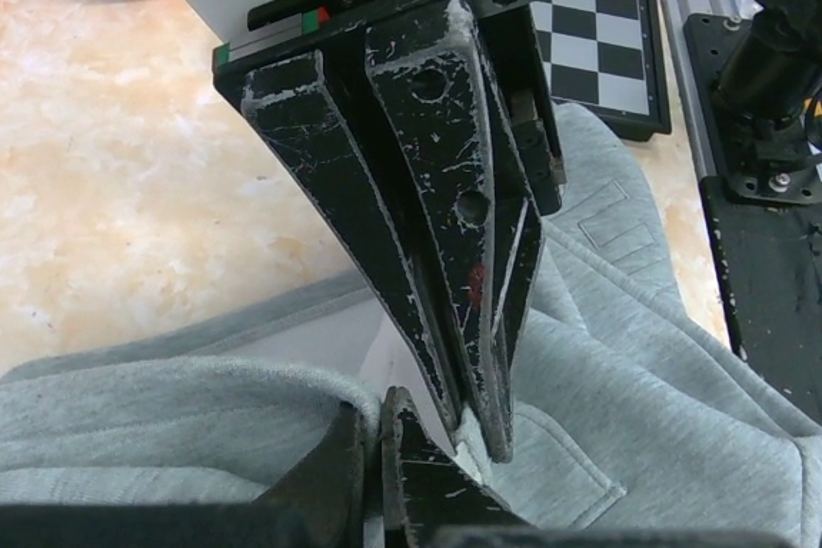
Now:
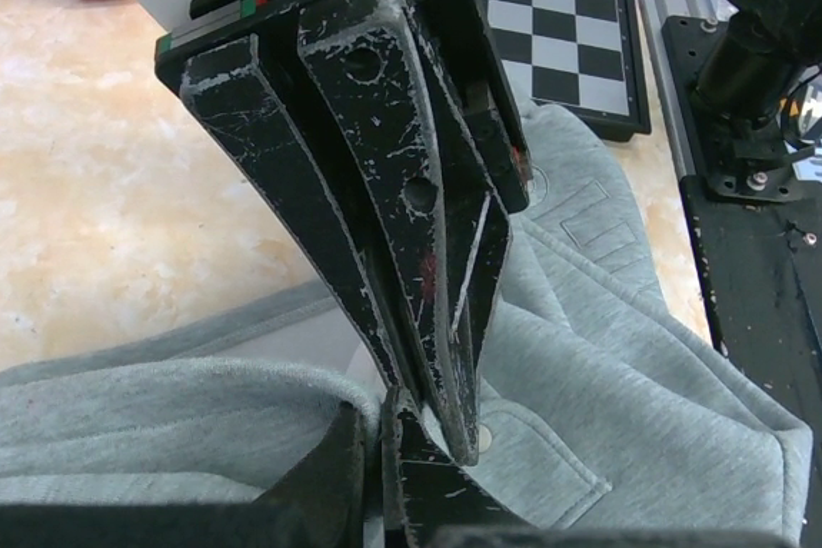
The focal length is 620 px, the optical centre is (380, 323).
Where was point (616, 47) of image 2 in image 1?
[637, 46]
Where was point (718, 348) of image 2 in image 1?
[737, 352]
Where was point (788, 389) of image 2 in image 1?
[808, 395]
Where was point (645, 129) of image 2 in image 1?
[665, 129]
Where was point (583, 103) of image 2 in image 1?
[603, 102]
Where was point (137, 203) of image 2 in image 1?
[154, 199]
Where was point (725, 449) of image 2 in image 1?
[742, 455]
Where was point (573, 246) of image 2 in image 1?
[591, 247]
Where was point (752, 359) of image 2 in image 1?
[772, 364]
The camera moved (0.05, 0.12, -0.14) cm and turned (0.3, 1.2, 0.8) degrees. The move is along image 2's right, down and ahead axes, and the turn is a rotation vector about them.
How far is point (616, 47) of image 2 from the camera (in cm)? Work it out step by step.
In image 1: (637, 46)
Lens distortion: small
With the camera's turn undone = (637, 46) rotated by (-0.3, -1.2, -0.8) degrees = (618, 49)
Parallax in x = 618 - 616 = 2 px, too small to triangulate
Depth by eye ≈ 47.9 cm
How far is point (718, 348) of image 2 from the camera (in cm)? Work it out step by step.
In image 1: (737, 352)
Lens distortion: small
With the camera's turn undone = (737, 352) rotated by (-0.3, -1.2, -0.8) degrees = (720, 350)
Parallax in x = 720 - 718 = 2 px, too small to triangulate
Depth by eye ≈ 37.7 cm
